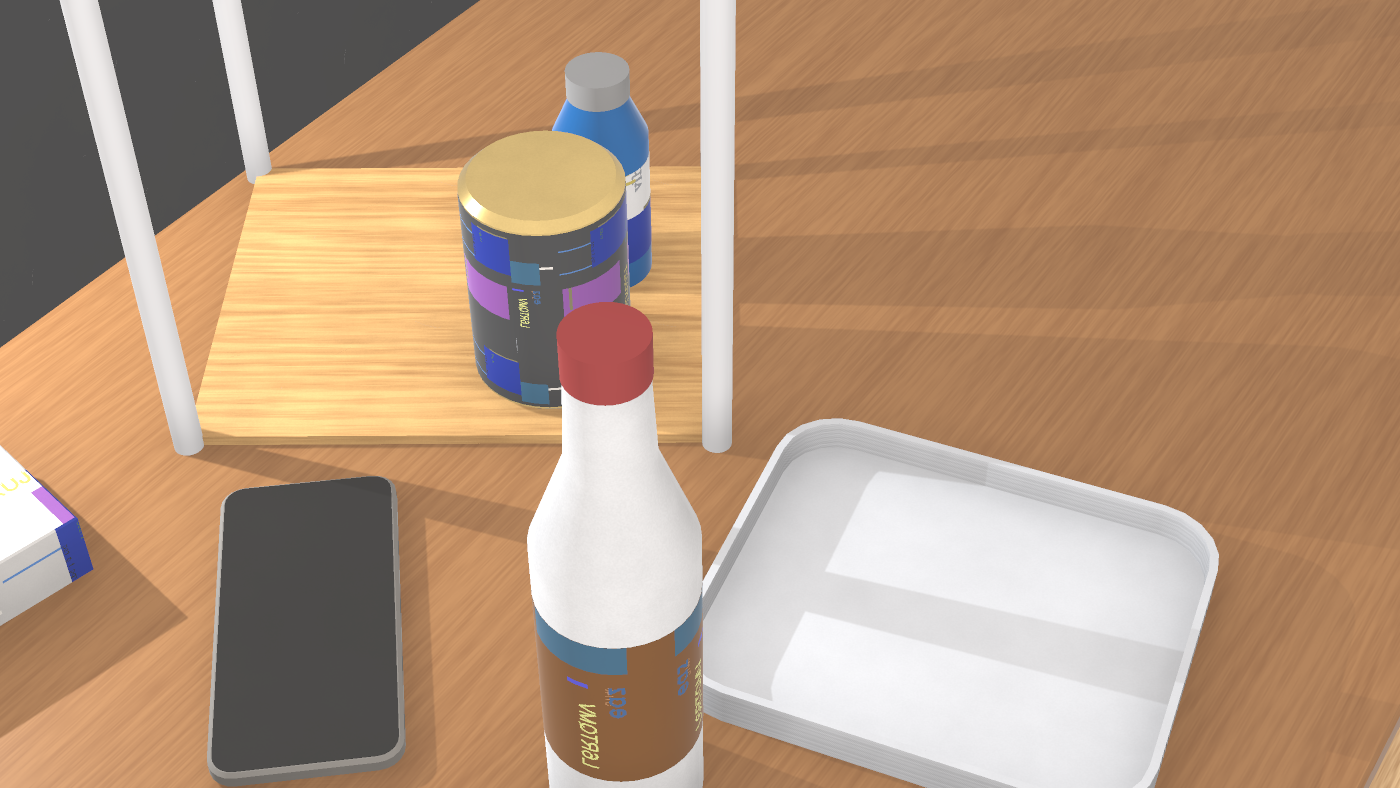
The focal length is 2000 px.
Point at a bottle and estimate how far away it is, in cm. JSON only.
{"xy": [616, 574], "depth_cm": 65.9}
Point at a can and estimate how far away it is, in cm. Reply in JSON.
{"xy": [538, 252], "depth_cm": 85.8}
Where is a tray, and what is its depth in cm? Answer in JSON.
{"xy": [953, 615], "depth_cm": 83.6}
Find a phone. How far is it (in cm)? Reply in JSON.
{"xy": [307, 633], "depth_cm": 82.4}
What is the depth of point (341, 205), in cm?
104.0
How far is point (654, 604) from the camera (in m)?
0.67
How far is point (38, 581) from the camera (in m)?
0.84
